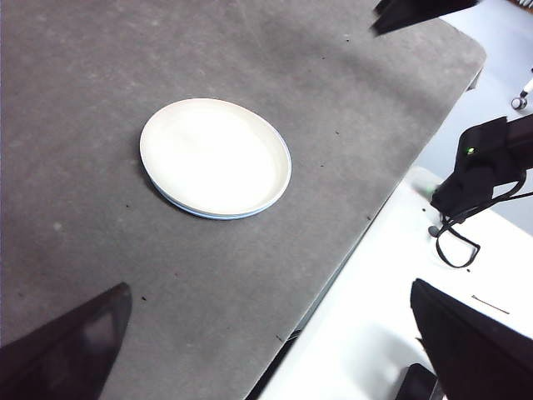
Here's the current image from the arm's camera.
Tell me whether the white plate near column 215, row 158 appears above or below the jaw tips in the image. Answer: In the image, the white plate near column 215, row 158 is above the jaw tips.
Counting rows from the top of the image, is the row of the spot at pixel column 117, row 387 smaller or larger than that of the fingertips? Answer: The row number is larger for the spot at pixel column 117, row 387.
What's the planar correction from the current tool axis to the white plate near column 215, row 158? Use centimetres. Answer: It's 8.3 centimetres to the left and 6.1 centimetres down in the gripper's frame.
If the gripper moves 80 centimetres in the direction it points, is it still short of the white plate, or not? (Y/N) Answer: N
